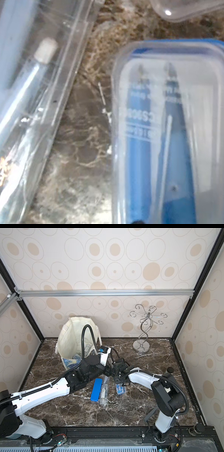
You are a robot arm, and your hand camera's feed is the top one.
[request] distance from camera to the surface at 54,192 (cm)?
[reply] 15.3 centimetres
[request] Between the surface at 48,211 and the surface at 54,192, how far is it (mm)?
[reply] 9 millimetres
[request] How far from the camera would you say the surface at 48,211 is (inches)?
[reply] 6.1 inches
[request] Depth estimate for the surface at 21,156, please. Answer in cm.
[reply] 15.2 centimetres
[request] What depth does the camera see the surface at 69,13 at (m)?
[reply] 0.131 metres
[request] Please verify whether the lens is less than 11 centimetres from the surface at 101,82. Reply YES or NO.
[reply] NO
